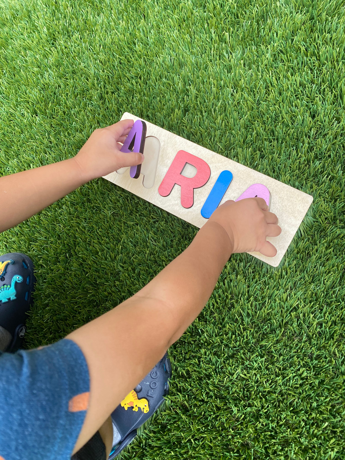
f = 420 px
need distance the wooden name puzzle board located at column 204, row 182 to the spot at column 294, row 256
Tell me briefly.
=> Roughly 0.157 m.
distance camera the wooden name puzzle board located at column 204, row 182
Tell me briefly.
=> Somewhere near 0.579 m.
Tell me the distance from the viewpoint to the spot at column 59, row 238. Tell me briefly.
=> 0.617 m from the camera.
Tell me the distance between the spot at column 9, row 35 and the spot at column 64, row 140. Answer in a sentence.
=> It's about 0.241 m.
Which lies at the greater depth: the spot at column 294, row 256 or the spot at column 9, row 35? Answer in a sentence.
=> The spot at column 9, row 35 is farther.
please estimate depth for the spot at column 64, row 140
Tell me briefly.
=> About 0.655 m from the camera.
